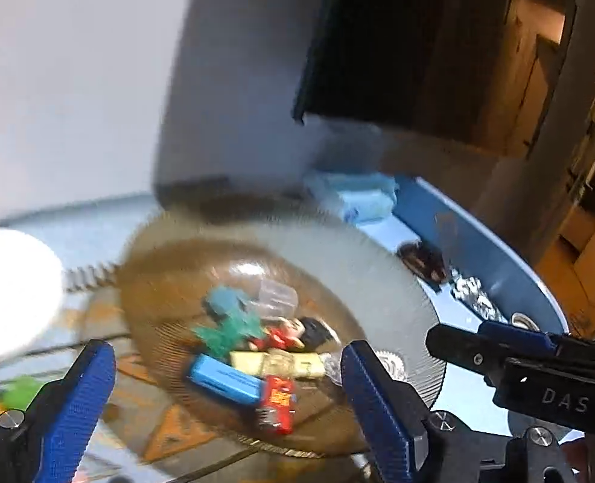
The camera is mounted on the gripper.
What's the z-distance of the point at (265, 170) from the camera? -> 19.6 in from the camera.
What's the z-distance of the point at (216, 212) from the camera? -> 13.8 in from the camera.
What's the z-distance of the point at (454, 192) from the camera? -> 39.1 in from the camera.
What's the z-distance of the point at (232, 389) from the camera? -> 9.7 in from the camera.
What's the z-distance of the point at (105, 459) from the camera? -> 7.3 in from the camera.
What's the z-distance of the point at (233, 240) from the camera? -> 14.8 in from the camera.
